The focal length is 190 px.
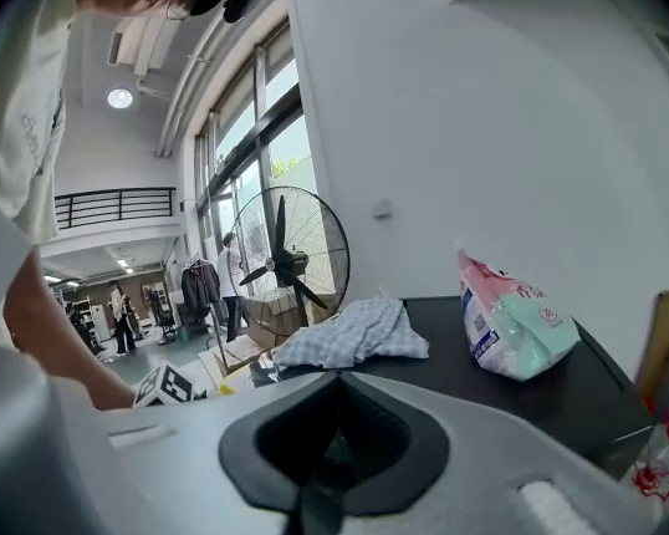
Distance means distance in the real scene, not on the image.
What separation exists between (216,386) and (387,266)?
1.932 metres

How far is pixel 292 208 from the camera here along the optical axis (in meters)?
0.920

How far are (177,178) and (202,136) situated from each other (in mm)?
1122

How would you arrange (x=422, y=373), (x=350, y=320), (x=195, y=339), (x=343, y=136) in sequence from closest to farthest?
(x=422, y=373), (x=350, y=320), (x=343, y=136), (x=195, y=339)

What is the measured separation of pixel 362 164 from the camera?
0.916 meters

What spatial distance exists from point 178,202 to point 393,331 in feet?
16.337

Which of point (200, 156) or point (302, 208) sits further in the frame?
point (200, 156)

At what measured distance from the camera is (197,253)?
115.13 inches

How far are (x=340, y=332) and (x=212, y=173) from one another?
3653 millimetres

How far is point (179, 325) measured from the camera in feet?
11.569

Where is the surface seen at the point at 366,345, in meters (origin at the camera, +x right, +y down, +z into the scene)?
(0.051, 0.126, 0.288)

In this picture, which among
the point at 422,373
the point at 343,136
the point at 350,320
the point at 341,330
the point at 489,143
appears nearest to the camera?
the point at 422,373

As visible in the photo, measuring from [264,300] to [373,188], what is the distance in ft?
3.338

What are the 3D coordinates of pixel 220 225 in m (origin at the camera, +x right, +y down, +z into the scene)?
(-1.823, -0.688, 2.770)

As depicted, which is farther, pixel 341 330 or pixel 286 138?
pixel 286 138

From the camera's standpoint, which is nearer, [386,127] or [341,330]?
[341,330]

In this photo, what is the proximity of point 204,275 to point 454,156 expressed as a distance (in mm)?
3248

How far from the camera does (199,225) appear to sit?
10.857ft

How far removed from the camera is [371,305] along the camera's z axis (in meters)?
0.466

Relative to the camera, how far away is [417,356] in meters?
0.256

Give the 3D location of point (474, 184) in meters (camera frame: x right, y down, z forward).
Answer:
(0.554, -0.341, 0.622)

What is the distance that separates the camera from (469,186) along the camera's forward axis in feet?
2.082

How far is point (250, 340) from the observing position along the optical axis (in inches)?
57.81
